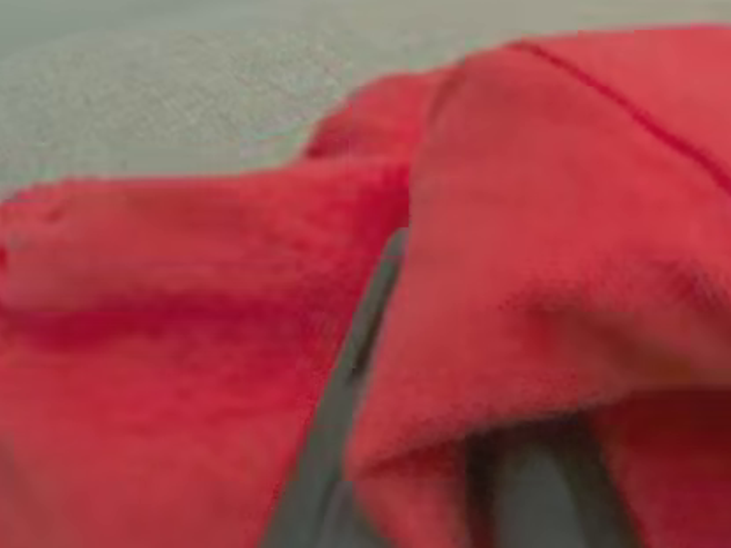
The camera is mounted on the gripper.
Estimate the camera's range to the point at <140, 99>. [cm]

About 24.9 cm.

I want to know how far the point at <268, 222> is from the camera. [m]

About 0.108 m.

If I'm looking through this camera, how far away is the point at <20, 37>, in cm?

About 54.7 cm.

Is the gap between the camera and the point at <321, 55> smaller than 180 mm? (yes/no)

No.

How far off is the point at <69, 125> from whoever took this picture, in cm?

About 24.2 cm.

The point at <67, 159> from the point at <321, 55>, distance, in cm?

About 8.3 cm.

